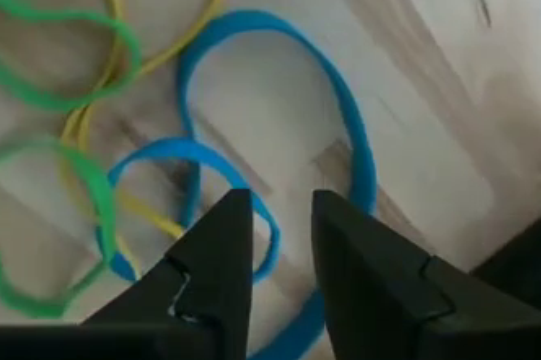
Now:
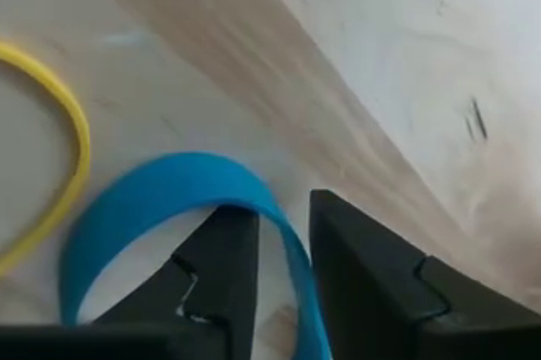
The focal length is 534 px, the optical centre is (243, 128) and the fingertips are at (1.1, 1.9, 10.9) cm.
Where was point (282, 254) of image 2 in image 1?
[334, 102]
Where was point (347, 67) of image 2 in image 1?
out of view
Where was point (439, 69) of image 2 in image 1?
out of view
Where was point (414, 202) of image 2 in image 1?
[436, 69]
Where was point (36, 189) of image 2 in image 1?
[188, 10]
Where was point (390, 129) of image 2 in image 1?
[419, 6]
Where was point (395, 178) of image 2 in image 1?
[421, 44]
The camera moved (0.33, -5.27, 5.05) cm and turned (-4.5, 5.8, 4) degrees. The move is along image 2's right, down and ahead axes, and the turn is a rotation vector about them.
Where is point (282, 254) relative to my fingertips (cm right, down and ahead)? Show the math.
Match in image 1: (334, 102)
Lens distortion: small
Without the rotation = (334, 102) rotated by (4.5, -5.8, -4) degrees = (276, 56)
Shift in y = 56 - 254 = -198 px
Pixels from centre = 56 - 128 = -72 px
Depth = (focal length * move down - pixels from centre * move ahead) / shift = (534 * (-5.27) - (-72) * 5.05) / (-198) = (-2814.18 - (-363.6)) / (-198) = -2450.58 / (-198) = 12.4 cm
Right of the camera = (x - centre x) * depth / focal length = (282 - 243) * 12.4 / 534 = 0.9 cm
Down from the camera = (y - centre y) * depth / focal length = (254 - 128) * 12.4 / 534 = 2.9 cm
From the fingertips = (right, down, depth) - fingertips = (0.9, 2.9, 12.4) - (1.1, 1.9, 10.9) = (-0.2, 1.0, 1.5) cm
Would closing now pinch that exact spot? maybe
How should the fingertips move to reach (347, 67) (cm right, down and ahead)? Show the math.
Match in image 1: out of view, so can't triangulate
Depth by eye: about 9.9 cm
Right of the camera = (x - centre x) * depth / focal length = (347 - 243) * 9.9 / 534 = 1.9 cm
Down from the camera = (y - centre y) * depth / focal length = (67 - 128) * 9.9 / 534 = -1.1 cm
From the fingertips = (right, down, depth) - fingertips = (1.9, -1.1, 9.9) - (1.1, 1.9, 10.9) = (0.8, -3.0, -1.0) cm
Would closing now pinch that exact spot? no
